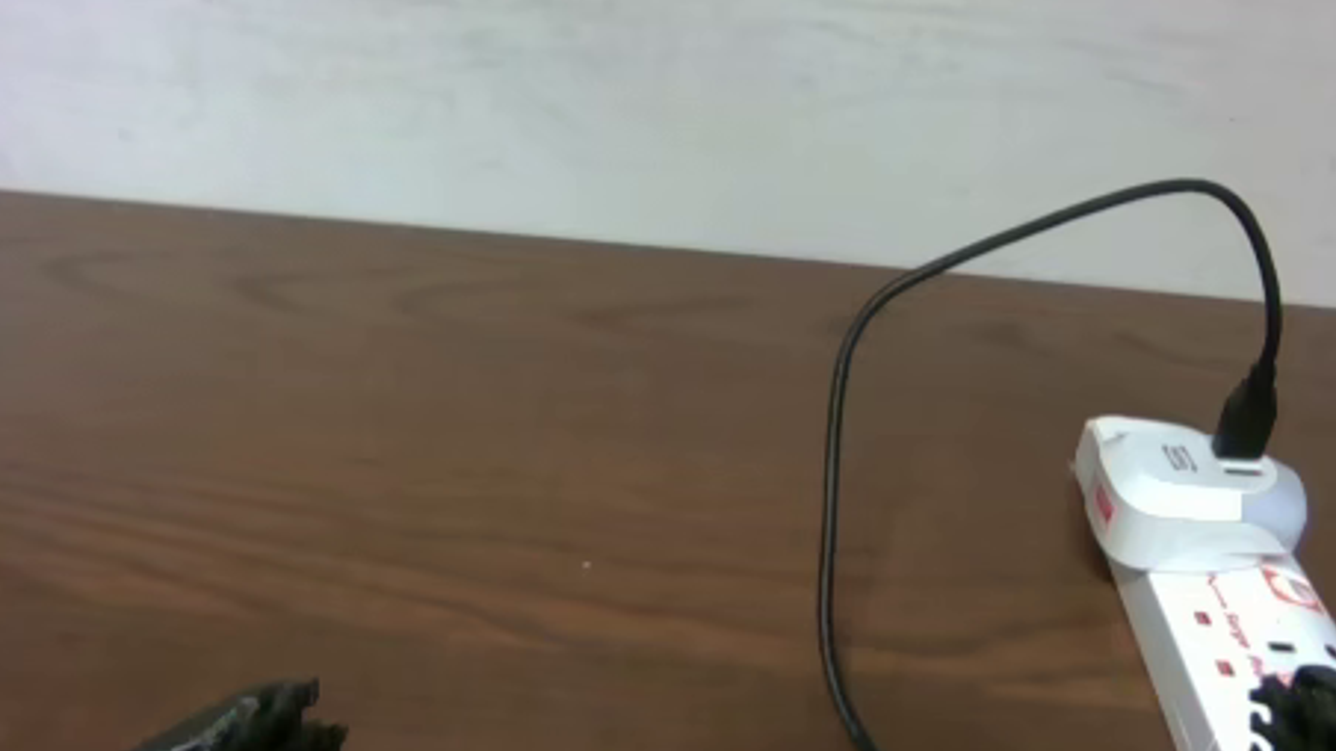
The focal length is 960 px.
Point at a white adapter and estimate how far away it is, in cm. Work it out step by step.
Position in the image: (1198, 515)
Endpoints: (1147, 666), (1319, 602)
Size in the image = √((1319 - 1147)² + (666 - 602)²) = 184 px
True size ≈ 5.9 cm
Depth = focal length · true size / size in the image = 960 · 5.9 / 184 = 30.8 cm
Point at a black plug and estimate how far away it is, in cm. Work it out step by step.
Position in the image: (1248, 409)
Endpoints: (1235, 460), (1264, 364)
Size in the image = √((1264 - 1235)² + (460 - 364)²) = 100 px
True size ≈ 3.5 cm
Depth = focal length · true size / size in the image = 960 · 3.5 / 100 = 33.6 cm
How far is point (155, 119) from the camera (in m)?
0.59
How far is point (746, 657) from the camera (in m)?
0.32
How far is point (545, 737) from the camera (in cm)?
28.8
